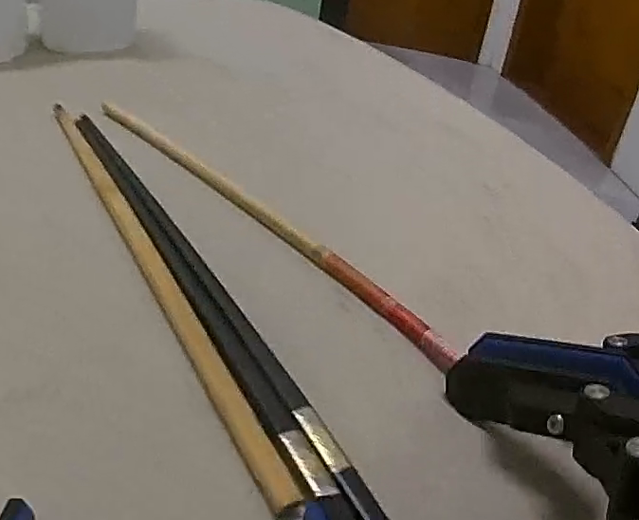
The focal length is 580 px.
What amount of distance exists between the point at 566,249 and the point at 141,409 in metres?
0.217

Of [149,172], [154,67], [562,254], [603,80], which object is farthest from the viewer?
[603,80]

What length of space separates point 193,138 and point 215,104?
1.79 inches

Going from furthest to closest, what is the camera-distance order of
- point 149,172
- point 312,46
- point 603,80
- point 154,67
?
point 603,80 → point 312,46 → point 154,67 → point 149,172

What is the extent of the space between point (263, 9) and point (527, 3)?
2.369 metres

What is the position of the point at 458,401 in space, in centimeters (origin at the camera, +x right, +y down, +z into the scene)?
(4.2, 4.0, 16.6)

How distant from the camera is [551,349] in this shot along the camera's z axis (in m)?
0.162

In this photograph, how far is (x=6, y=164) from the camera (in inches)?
8.71

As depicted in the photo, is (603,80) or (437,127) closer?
(437,127)

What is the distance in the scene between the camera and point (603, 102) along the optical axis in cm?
217.7

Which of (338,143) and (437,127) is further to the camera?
(437,127)

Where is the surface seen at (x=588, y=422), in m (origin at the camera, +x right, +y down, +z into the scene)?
(0.068, 0.036, 0.129)

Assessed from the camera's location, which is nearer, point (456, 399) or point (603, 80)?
point (456, 399)

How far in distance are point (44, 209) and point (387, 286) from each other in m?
0.129

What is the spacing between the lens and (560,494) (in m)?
0.152

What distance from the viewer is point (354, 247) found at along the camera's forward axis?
0.221 meters

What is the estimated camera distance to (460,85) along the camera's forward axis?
2.285 metres

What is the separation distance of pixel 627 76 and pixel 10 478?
2.484 m

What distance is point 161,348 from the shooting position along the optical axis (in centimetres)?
15.8

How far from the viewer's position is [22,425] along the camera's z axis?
0.126 meters

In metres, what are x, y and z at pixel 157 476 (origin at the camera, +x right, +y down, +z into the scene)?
(-0.037, 0.051, 0.126)

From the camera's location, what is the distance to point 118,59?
1.135ft

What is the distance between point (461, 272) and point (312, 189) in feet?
0.235
